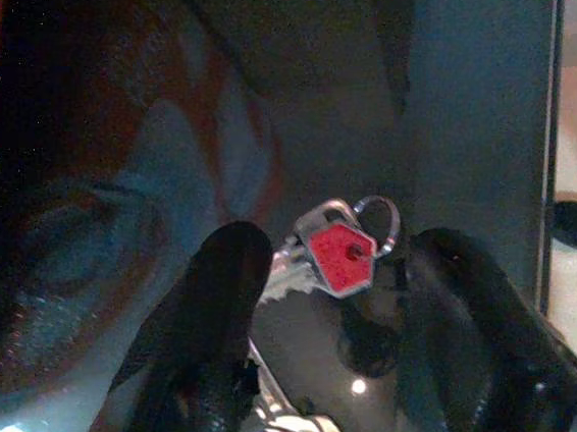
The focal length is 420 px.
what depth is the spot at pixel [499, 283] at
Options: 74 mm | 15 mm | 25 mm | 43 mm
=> 74 mm
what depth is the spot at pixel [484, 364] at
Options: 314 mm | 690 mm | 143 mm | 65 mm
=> 65 mm
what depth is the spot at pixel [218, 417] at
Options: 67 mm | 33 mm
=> 67 mm
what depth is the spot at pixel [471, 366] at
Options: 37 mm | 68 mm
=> 68 mm
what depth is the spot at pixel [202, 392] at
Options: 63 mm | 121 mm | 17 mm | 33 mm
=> 63 mm
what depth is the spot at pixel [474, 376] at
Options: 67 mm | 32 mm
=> 67 mm
